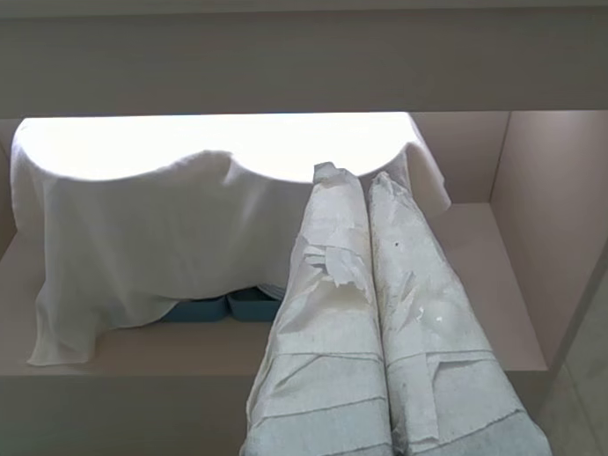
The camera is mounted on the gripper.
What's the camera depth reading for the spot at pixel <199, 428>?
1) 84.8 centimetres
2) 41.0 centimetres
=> 1
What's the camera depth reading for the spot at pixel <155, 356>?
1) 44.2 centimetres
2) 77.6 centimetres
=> 2
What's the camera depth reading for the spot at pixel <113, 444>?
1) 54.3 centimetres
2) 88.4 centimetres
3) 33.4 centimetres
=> 2
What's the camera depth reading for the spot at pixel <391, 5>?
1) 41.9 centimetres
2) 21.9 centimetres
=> 1
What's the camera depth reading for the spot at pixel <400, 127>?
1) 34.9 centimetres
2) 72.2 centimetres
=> 2
